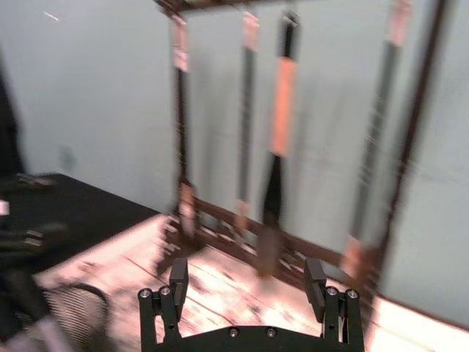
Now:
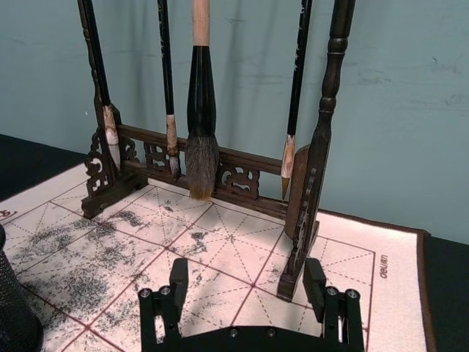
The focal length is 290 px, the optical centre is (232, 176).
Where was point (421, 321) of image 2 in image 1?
out of view
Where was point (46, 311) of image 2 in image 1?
out of view
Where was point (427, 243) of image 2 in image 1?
out of view
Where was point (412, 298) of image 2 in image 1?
out of view
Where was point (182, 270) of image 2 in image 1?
on the gripper
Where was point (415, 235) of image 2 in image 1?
out of view
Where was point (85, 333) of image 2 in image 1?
out of view
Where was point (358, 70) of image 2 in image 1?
out of view
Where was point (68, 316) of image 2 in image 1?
out of view
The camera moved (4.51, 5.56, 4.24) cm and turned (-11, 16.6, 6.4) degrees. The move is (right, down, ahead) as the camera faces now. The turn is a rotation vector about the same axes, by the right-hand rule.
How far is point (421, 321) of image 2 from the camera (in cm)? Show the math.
Same point in image 1: out of view, so can't triangulate
Estimated depth ≈ 23.4 cm
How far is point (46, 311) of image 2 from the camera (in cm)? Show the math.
Same point in image 1: out of view, so can't triangulate
Estimated depth ≈ 23.9 cm
